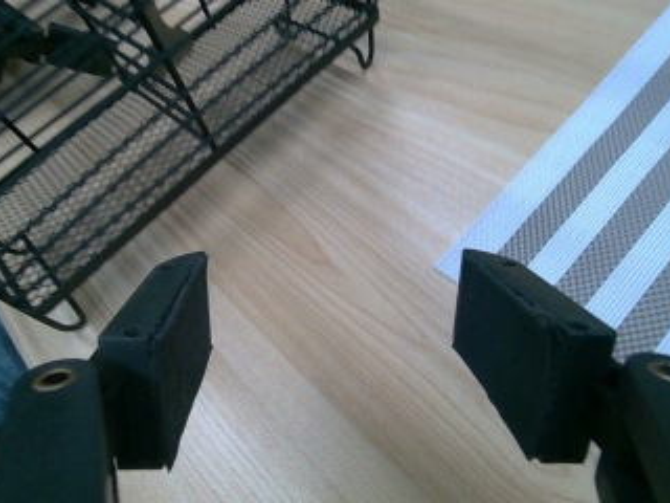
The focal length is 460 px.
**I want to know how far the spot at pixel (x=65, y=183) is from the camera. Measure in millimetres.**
235 mm

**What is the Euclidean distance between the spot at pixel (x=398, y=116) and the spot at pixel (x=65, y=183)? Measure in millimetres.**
179 mm

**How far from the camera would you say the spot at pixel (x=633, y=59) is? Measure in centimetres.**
21.1 cm

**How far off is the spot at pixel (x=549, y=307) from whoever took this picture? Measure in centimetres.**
7.8 cm

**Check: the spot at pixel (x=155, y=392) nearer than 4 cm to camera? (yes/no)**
No

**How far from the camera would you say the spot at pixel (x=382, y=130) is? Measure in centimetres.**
21.7 cm

